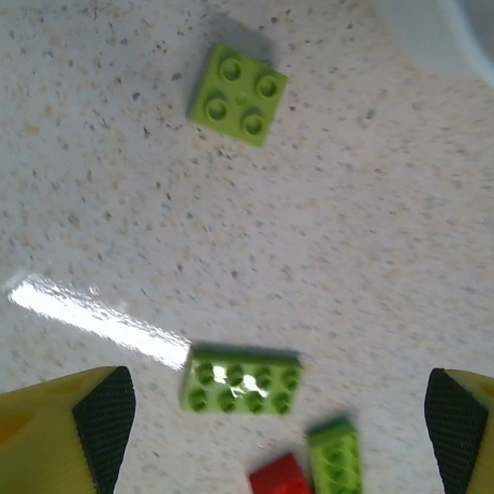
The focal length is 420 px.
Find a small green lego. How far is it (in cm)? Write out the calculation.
Location: (238, 96)
Edge pixels: (200, 80), (276, 109)
Apparent span = sqrt((276 - 200)^2 + (109 - 80)^2) = 81 px
Actual span: about 3.3 cm
Distance = focal length * actual span / apparent span = 420 * 3.3 / 81 = 17.1 cm
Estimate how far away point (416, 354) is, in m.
0.27
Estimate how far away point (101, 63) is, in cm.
16.6
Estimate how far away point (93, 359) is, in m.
0.20
